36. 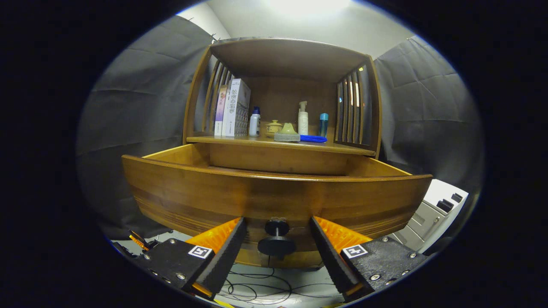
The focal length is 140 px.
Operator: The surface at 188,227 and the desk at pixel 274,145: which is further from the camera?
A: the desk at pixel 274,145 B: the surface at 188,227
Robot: A: the desk at pixel 274,145
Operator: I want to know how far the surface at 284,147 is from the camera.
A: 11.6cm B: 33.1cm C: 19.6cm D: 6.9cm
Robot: B: 33.1cm
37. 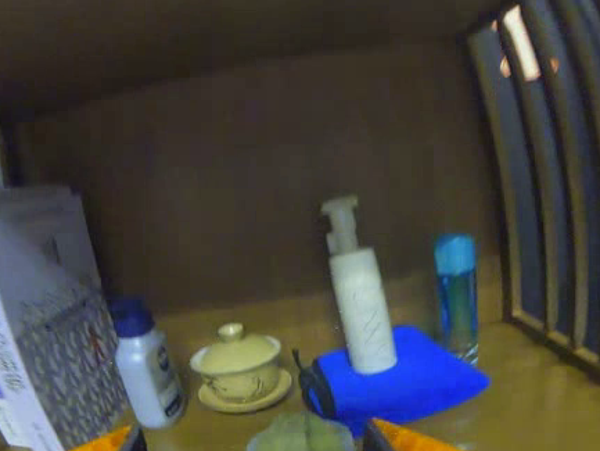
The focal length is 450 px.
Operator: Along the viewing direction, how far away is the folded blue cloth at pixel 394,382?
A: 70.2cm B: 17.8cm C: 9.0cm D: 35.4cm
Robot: D: 35.4cm
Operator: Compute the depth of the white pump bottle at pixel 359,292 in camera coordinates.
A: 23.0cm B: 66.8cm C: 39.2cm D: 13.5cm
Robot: C: 39.2cm
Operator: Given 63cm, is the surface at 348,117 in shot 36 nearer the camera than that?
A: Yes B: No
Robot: A: Yes
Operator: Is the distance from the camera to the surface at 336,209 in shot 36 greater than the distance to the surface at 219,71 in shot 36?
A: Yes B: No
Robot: B: No
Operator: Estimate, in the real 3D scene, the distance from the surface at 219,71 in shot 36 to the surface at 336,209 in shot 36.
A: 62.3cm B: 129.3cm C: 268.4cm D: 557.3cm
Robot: A: 62.3cm
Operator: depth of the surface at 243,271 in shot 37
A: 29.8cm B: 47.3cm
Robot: B: 47.3cm
